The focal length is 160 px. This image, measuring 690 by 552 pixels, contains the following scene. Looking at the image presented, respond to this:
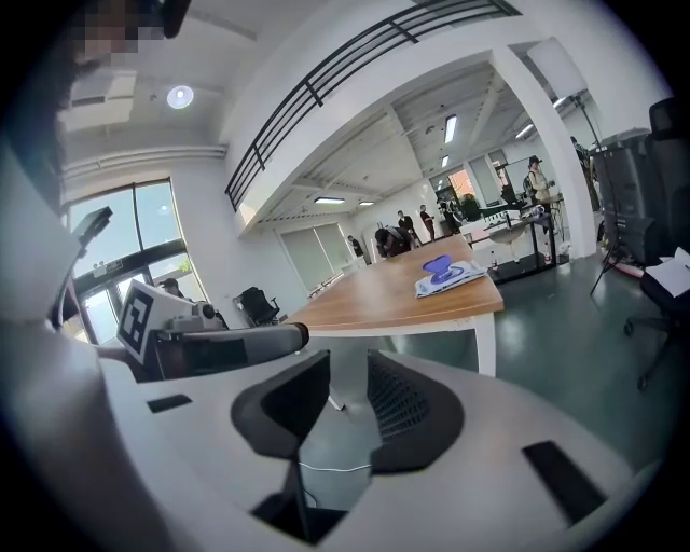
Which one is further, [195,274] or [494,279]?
[195,274]

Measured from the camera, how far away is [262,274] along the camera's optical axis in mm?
3770

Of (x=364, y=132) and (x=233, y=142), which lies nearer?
(x=364, y=132)

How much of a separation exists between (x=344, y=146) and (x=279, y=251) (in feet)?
10.187

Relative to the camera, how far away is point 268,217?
157.21 inches

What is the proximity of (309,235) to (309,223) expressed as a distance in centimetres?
42.3

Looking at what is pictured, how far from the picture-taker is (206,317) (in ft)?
0.454

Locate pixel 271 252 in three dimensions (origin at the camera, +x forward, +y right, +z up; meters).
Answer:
(4.103, -2.008, 0.494)

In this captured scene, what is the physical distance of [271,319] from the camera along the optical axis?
3135 millimetres

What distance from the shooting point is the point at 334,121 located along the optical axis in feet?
5.176

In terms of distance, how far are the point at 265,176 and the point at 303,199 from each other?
4.774 ft

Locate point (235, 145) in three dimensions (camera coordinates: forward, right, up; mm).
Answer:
(2823, -2625, 2999)

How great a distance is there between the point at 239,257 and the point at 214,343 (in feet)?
13.522

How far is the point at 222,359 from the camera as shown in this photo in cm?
9.5

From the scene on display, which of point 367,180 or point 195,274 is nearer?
point 195,274

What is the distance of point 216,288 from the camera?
2892mm

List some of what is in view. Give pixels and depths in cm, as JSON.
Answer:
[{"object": "pack", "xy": [447, 277], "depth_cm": 45.8}]

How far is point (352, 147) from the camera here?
2.426 metres
